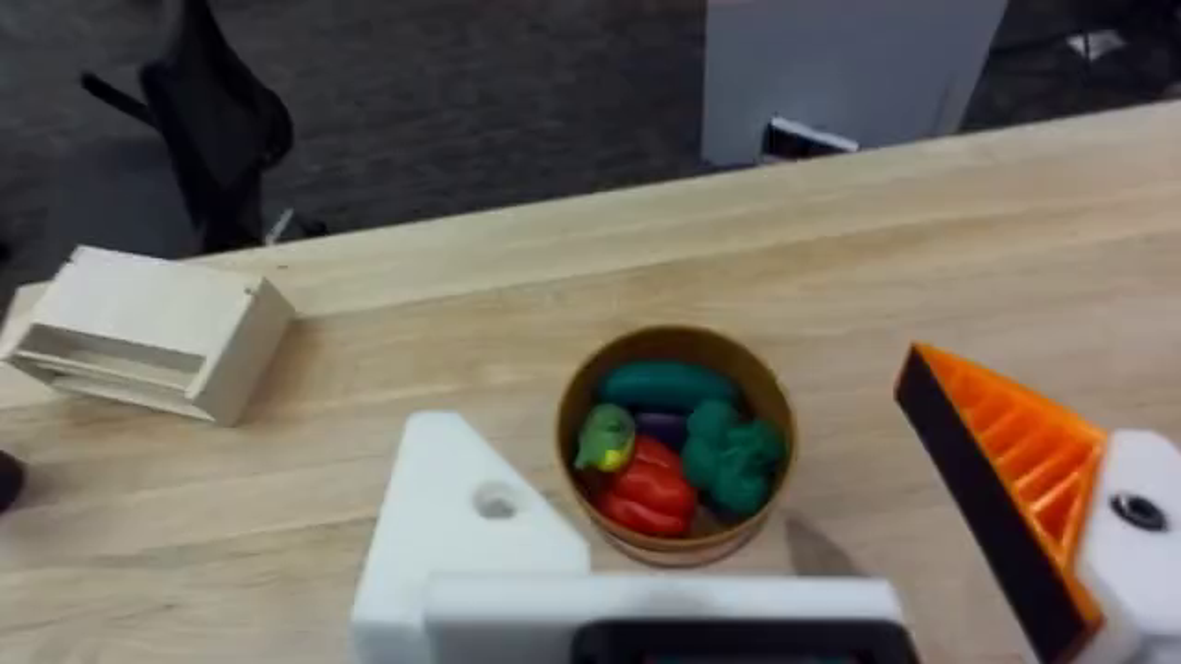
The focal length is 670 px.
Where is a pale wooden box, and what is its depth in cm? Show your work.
Pixel: (154, 332)
Edges: (36, 306), (271, 356)
Size in the image = √((271 - 36)² + (356 - 306)²) = 240 px
True size ≈ 19.5 cm
Depth = focal length · true size / size in the image = 670 · 19.5 / 240 = 54.4 cm
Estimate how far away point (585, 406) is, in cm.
43.0
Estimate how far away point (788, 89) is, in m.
1.59
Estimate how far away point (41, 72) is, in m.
2.48
